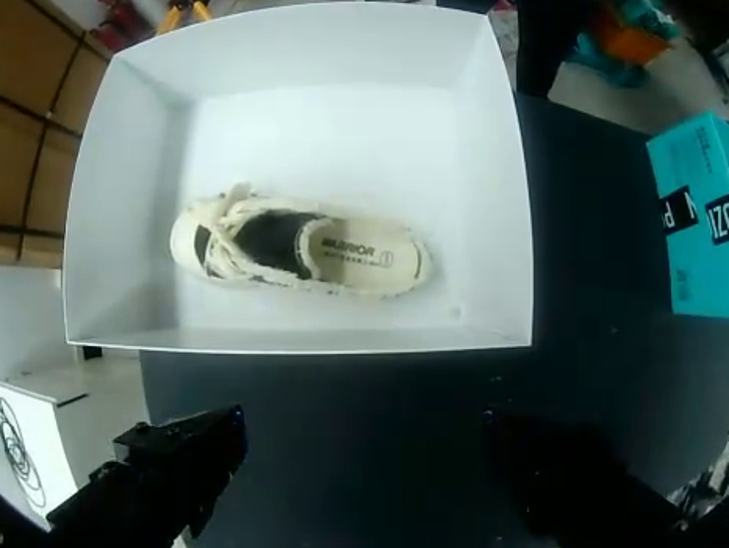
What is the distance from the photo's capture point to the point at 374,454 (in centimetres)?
33.0

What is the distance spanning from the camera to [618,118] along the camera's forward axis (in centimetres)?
116.7

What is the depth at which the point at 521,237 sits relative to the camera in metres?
0.219

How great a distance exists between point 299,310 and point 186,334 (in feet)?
0.398

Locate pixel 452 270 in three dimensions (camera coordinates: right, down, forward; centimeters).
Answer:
(9.4, -0.5, 34.5)

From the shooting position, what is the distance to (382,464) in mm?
330

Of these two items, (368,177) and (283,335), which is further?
(368,177)

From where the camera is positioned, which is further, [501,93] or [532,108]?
[532,108]

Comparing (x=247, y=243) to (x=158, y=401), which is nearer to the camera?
(x=247, y=243)

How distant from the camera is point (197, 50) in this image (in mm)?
264

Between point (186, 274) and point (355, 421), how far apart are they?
0.826ft

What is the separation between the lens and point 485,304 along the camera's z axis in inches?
11.38

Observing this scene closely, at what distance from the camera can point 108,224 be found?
265mm

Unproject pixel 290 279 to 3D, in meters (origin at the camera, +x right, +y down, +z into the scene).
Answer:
(-0.055, 0.004, 0.240)

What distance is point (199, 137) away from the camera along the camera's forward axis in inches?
13.76

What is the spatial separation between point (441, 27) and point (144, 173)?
1.186ft

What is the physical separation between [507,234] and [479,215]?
0.066 m

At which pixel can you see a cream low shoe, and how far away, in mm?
[296,248], 260 mm
